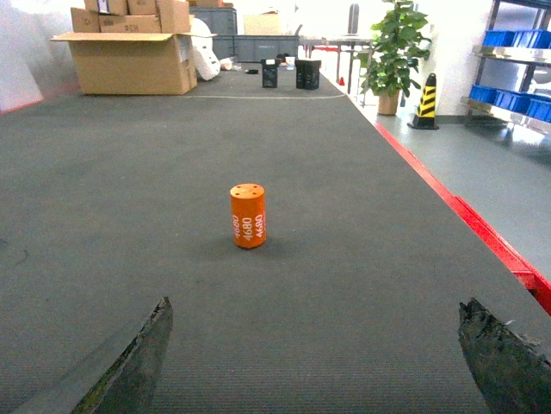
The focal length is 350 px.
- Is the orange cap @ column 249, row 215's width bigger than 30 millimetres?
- yes
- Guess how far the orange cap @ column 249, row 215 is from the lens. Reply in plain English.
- From where the picture was taken, the orange cap @ column 249, row 215 is about 44.1 centimetres away.
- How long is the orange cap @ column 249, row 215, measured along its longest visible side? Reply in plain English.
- The physical length of the orange cap @ column 249, row 215 comes to roughly 8.7 centimetres.
